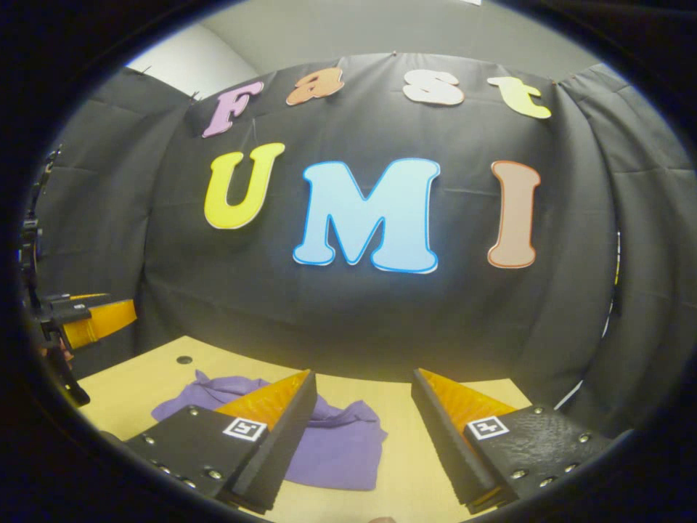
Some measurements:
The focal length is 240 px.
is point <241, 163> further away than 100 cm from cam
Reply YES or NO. NO
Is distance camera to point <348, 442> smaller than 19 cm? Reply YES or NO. NO
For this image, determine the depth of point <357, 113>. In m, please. Point <357, 113> sits about 0.563 m away.
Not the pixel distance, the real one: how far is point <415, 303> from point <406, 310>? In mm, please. 30 mm
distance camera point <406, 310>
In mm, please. It's about 525 mm away.
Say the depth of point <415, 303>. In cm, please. Its depth is about 51.8 cm.
